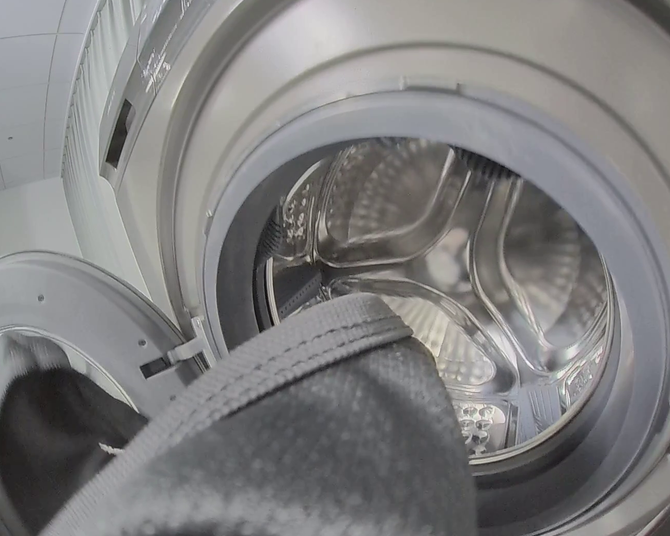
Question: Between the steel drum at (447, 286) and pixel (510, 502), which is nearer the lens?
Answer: pixel (510, 502)

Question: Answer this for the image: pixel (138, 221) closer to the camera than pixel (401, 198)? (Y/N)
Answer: Y

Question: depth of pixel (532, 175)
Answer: 8.0 centimetres

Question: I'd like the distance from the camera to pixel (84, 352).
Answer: 20.2 centimetres

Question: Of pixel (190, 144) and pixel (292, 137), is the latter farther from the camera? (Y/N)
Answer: N

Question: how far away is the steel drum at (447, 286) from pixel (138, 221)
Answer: 43.1 centimetres

